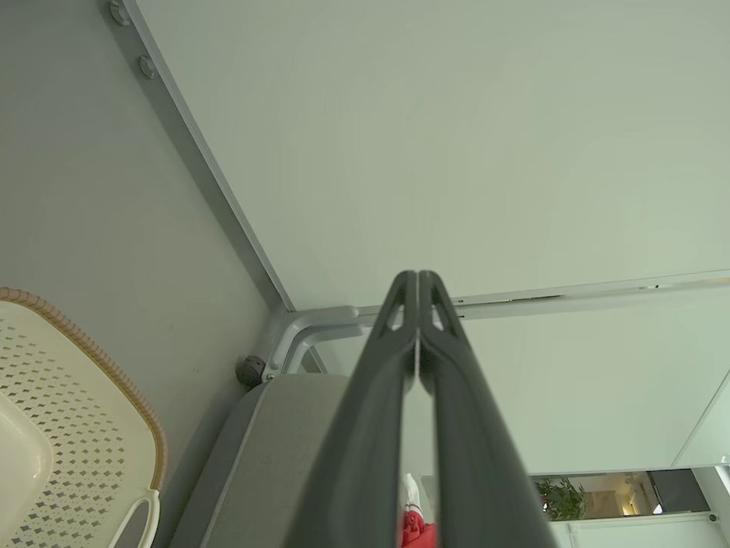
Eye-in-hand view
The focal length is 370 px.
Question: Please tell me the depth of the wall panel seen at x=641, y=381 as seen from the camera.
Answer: The depth is 94.6 cm.

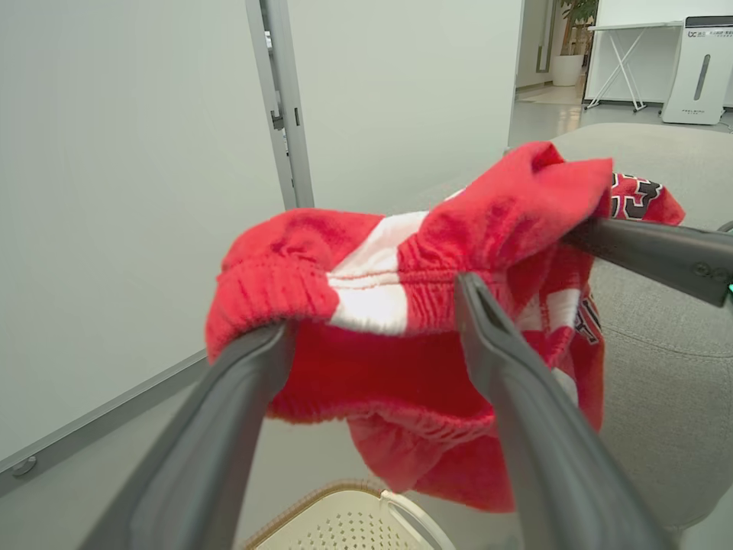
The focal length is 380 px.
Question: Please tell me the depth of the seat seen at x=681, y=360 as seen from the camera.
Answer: The depth is 33.1 cm.

